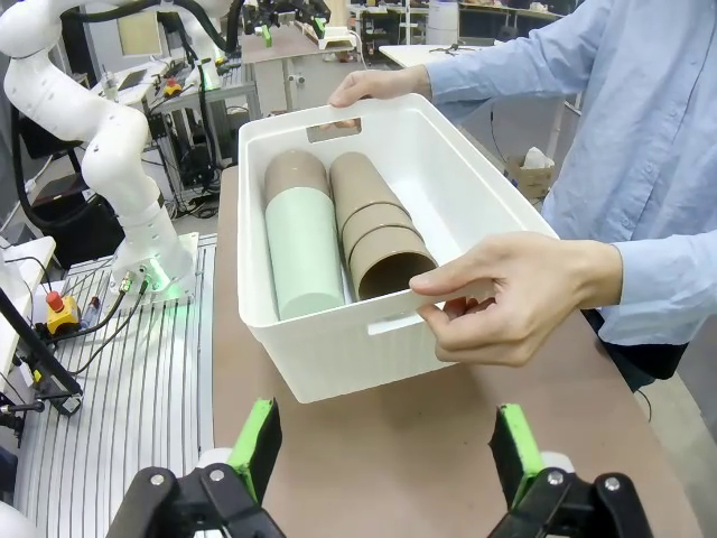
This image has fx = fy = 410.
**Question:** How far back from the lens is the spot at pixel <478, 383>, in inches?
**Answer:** about 21.0 in

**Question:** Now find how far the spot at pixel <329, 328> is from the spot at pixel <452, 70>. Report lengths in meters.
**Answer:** about 0.493 m

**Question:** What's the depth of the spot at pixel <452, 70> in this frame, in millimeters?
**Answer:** about 571 mm

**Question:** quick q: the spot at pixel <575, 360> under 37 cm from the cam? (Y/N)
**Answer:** N

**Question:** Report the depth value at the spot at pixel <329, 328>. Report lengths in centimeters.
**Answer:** about 30.4 cm

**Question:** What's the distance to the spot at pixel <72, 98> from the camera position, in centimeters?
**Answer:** about 53.3 cm

